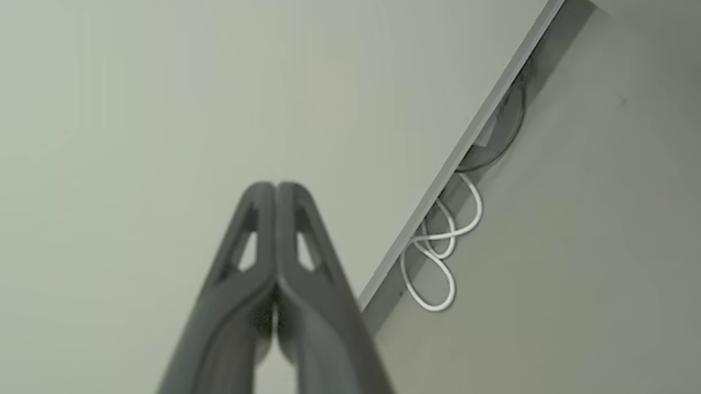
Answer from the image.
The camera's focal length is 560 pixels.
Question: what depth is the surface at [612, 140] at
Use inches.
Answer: Around 26.4 inches.

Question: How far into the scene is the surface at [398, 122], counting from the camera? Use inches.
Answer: The camera is 29.3 inches from the surface at [398, 122].

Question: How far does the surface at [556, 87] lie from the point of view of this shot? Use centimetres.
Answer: It's roughly 77.9 centimetres from the lens.

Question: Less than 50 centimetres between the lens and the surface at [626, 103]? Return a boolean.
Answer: False

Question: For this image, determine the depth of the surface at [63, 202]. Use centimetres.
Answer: About 67.9 centimetres.

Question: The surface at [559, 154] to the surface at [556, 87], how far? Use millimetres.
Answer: It's about 107 millimetres.

